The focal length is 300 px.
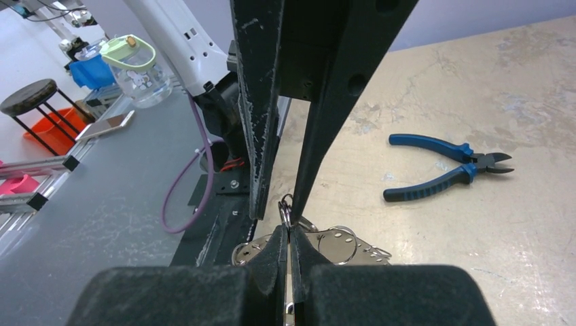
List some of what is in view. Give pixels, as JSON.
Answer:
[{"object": "small silvery split keyring", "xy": [284, 209]}]

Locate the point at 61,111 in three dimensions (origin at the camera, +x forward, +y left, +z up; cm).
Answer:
(217.8, 173.5, 41.4)

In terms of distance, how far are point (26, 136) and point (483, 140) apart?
2.900m

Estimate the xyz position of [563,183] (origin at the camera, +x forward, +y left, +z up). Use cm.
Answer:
(32.1, -29.7, -1.8)

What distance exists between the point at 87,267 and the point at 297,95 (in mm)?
487

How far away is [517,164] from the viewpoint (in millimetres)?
352

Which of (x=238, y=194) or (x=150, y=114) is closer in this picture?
(x=238, y=194)

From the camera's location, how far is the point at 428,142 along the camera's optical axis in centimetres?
39.9

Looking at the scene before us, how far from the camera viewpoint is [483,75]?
475 millimetres

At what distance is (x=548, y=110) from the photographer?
39.1 centimetres

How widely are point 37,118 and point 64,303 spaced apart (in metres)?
2.358

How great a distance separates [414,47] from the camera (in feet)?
1.948

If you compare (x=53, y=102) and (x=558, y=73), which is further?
(x=53, y=102)

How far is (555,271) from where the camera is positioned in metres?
0.269

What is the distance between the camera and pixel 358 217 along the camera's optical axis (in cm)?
37.2

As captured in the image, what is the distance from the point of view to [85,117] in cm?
224.9

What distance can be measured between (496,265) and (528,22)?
496 millimetres

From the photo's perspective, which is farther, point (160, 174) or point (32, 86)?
point (32, 86)
